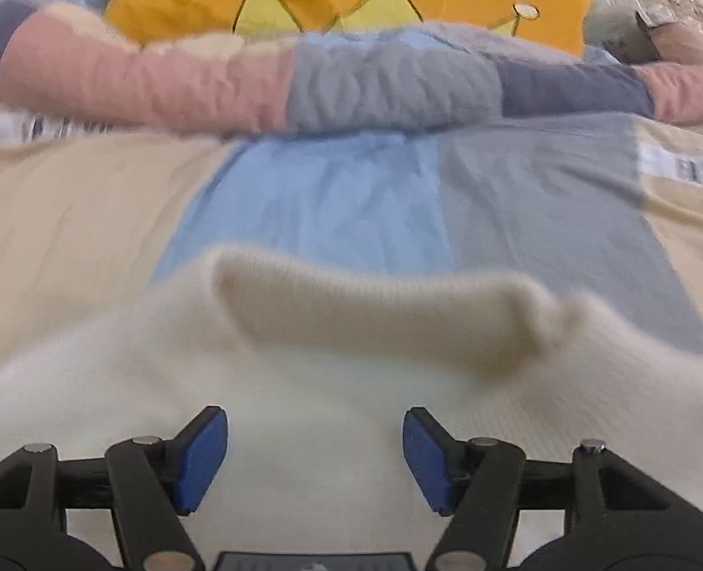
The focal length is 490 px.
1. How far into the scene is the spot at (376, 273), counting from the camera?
26 centimeters.
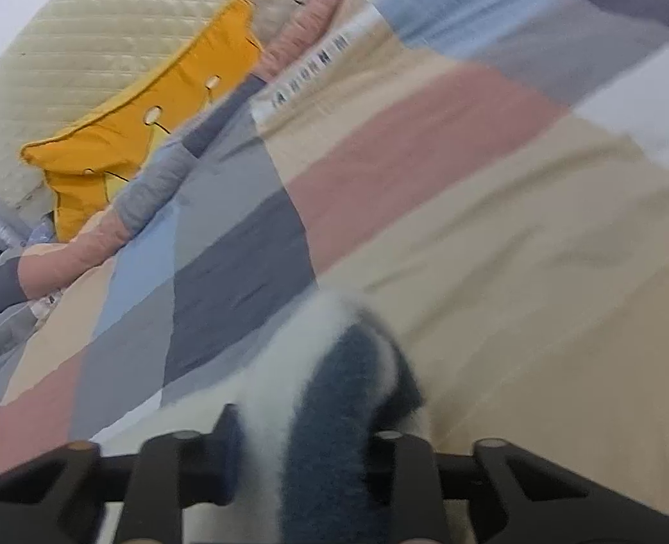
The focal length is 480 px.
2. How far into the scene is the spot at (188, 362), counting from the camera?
39 centimeters.
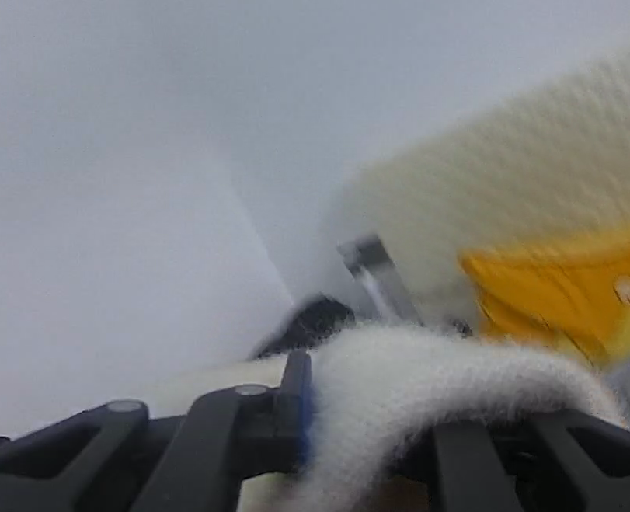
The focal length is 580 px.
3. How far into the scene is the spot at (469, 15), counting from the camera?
128 centimeters.
